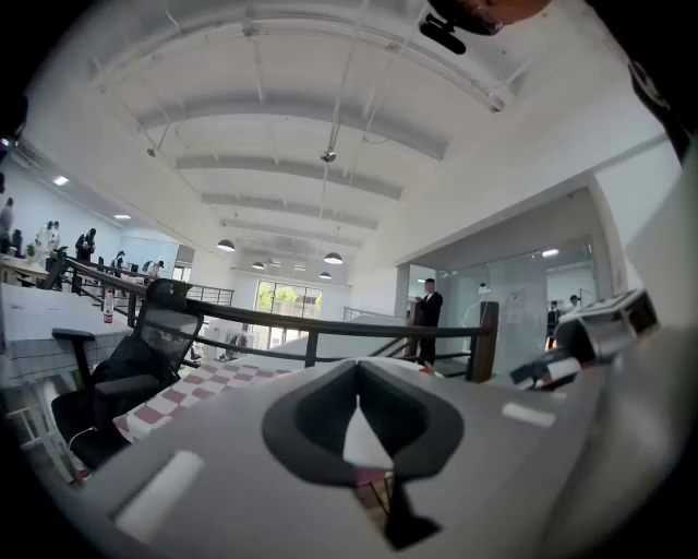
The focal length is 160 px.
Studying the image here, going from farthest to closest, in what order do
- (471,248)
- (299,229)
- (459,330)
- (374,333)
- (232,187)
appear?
1. (299,229)
2. (232,187)
3. (471,248)
4. (459,330)
5. (374,333)

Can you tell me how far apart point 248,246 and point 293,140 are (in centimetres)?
454.0

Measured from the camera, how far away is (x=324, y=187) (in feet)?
8.790

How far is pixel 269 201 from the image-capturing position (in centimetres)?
401.9

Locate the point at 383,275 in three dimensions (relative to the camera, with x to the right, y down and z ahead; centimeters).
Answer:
(83.6, -10.7, 440.2)

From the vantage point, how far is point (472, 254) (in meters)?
2.989

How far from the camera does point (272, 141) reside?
221.2 centimetres

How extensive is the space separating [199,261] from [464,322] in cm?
750.7

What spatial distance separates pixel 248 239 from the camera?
543.0 cm

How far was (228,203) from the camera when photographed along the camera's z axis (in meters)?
3.698

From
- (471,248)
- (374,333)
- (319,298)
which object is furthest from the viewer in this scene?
(319,298)

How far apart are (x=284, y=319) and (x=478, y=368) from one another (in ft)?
5.837

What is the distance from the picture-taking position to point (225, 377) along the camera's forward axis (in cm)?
55.3

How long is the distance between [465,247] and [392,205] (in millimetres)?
2029

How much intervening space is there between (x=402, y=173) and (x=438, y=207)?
126.3cm

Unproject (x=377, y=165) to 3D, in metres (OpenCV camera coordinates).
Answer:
(0.492, -2.210, 2.797)

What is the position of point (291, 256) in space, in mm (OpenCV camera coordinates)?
(-2342, -914, 6114)

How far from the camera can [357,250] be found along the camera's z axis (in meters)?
6.004

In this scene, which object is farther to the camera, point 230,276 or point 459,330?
point 230,276

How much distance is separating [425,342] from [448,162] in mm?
3004

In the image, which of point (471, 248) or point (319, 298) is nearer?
point (471, 248)

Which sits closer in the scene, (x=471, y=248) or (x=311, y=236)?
(x=471, y=248)

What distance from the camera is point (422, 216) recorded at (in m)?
2.638
